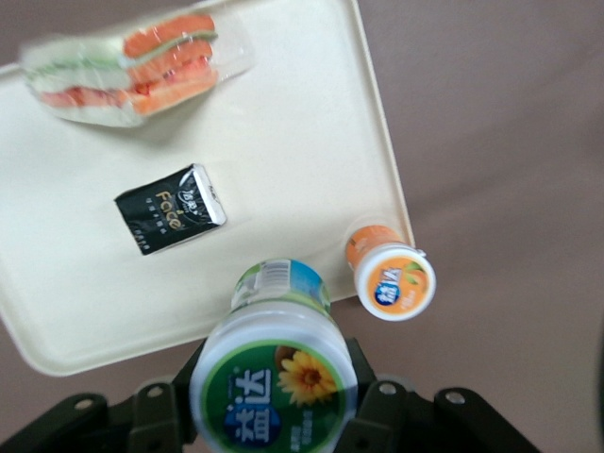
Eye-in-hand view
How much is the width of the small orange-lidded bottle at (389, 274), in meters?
Approx. 0.052 m.

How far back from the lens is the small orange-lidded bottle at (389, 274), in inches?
Approx. 9.9 in.

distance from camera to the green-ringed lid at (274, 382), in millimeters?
Approx. 115 mm.

